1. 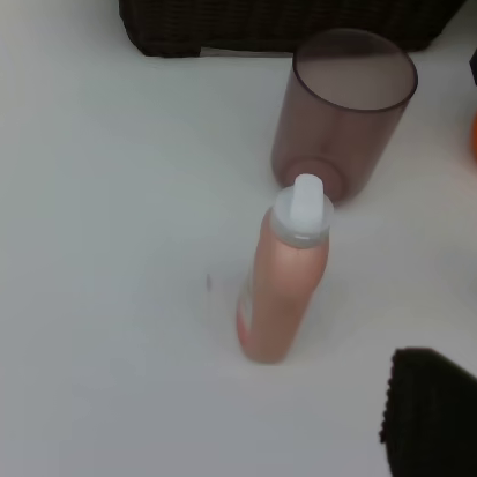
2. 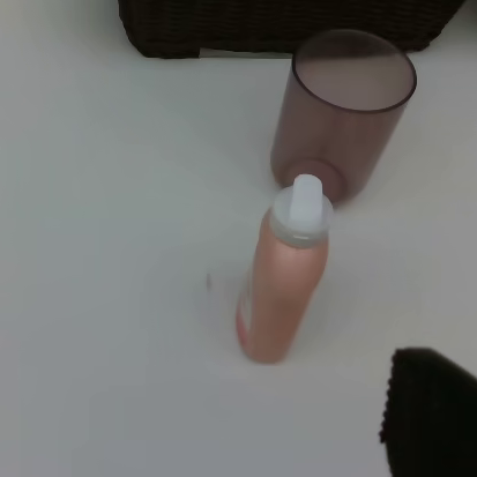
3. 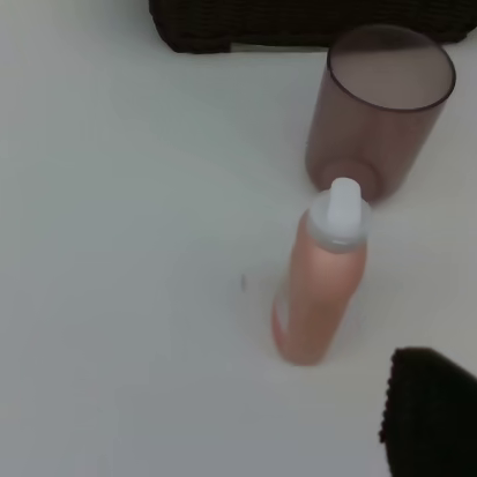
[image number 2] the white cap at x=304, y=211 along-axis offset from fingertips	191 millimetres
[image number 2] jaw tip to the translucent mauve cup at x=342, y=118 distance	289 millimetres
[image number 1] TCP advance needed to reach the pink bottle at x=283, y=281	190 millimetres
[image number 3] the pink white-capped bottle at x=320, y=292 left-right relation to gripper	right
